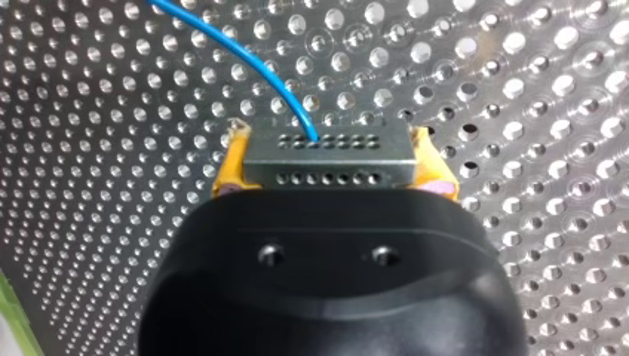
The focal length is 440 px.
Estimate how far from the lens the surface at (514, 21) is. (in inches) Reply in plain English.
Seen from the camera, the surface at (514, 21) lies at a depth of 7.5 in.

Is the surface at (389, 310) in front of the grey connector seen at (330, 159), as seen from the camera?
yes

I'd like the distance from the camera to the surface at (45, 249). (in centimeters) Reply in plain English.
Seen from the camera, the surface at (45, 249) lies at a depth of 40.0 cm.

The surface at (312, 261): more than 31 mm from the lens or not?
yes

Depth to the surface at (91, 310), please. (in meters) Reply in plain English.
The surface at (91, 310) appears at a camera distance of 0.420 m.

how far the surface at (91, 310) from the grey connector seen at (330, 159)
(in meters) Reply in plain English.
The distance from the surface at (91, 310) to the grey connector seen at (330, 159) is 0.387 m.

